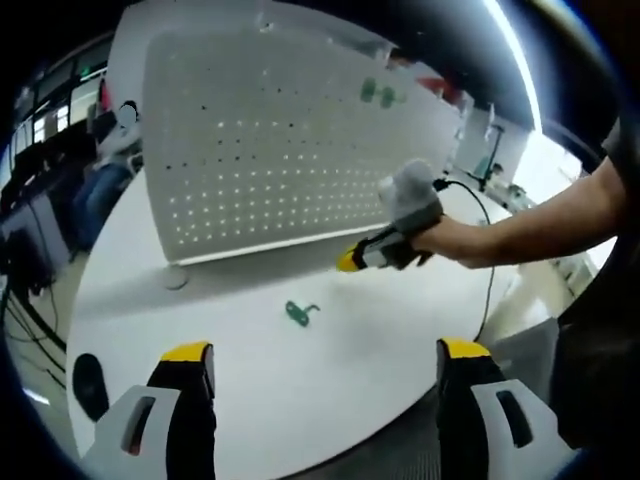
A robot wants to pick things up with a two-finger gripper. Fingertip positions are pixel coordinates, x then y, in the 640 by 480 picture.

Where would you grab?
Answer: [[272, 302], [322, 328]]

